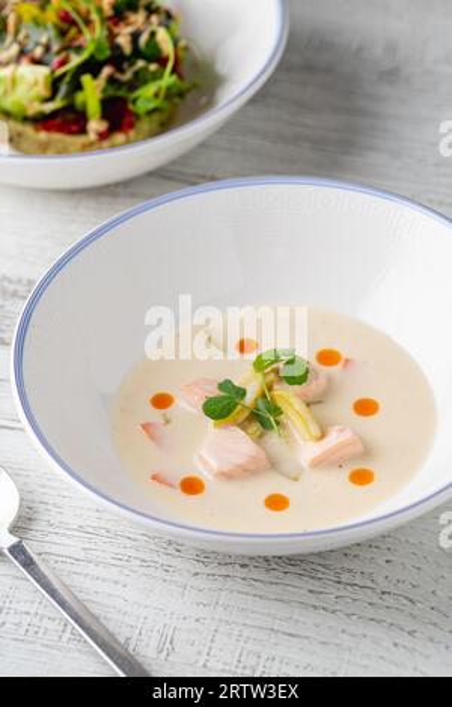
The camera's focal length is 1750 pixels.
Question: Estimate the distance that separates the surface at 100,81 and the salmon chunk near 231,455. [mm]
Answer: Straight line: 335 mm.

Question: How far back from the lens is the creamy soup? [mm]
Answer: I'd estimate 867 mm.

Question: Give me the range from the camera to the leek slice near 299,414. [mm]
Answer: Approximately 871 mm.

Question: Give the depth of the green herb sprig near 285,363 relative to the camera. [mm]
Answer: The camera is 892 mm from the green herb sprig near 285,363.

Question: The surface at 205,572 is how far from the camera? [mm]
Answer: The depth is 833 mm.

